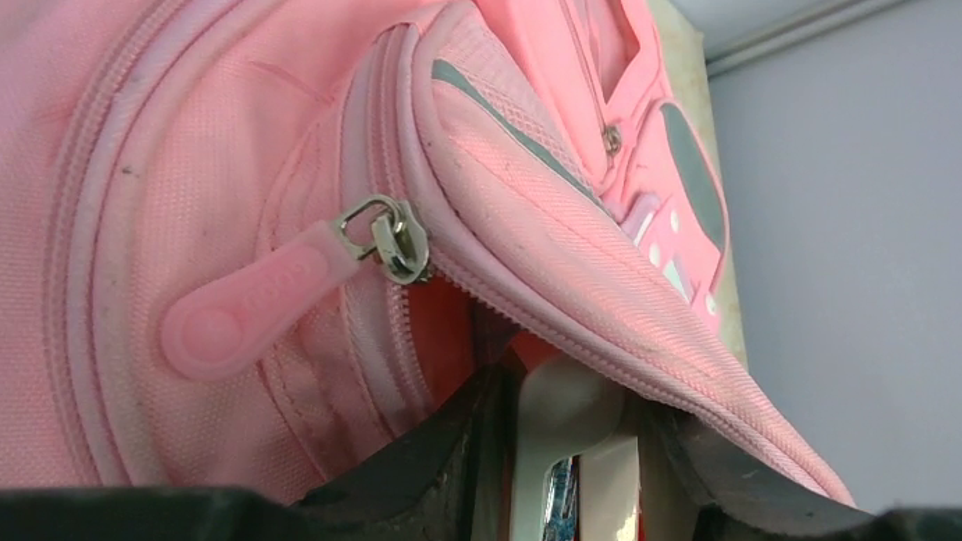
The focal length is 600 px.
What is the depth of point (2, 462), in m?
0.095
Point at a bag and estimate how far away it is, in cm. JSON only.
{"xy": [205, 107], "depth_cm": 11.9}
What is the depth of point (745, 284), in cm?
72.4
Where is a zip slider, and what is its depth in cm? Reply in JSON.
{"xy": [233, 316], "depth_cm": 10.4}
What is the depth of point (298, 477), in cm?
11.6
